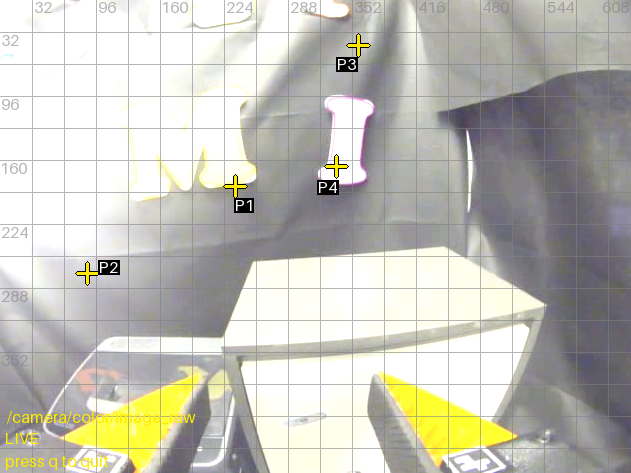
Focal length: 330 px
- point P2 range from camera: 17.5 inches
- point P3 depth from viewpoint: 18.0 inches
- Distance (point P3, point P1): 13.7 inches
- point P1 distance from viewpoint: 18.6 inches
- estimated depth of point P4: 19.3 inches
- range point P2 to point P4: 18.0 inches
